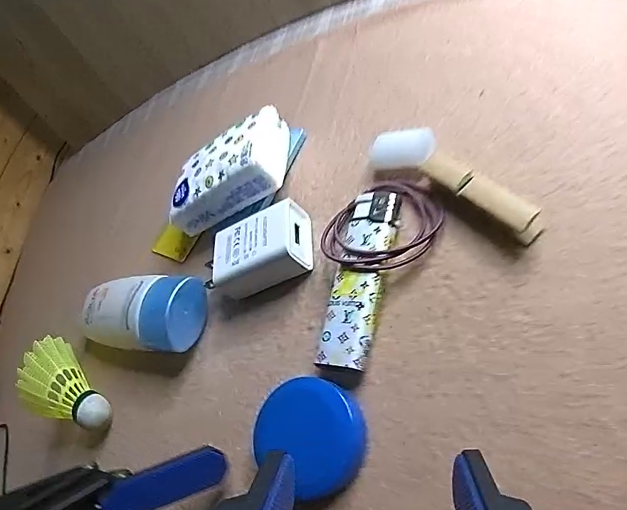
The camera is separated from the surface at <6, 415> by 41.3 centimeters.
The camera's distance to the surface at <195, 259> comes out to 27.8 centimeters.
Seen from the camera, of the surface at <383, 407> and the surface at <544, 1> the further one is the surface at <544, 1>.
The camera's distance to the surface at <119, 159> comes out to 46.4 centimeters.
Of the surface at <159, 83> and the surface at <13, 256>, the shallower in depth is the surface at <159, 83>.
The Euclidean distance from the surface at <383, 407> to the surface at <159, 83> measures 46.8 centimeters.
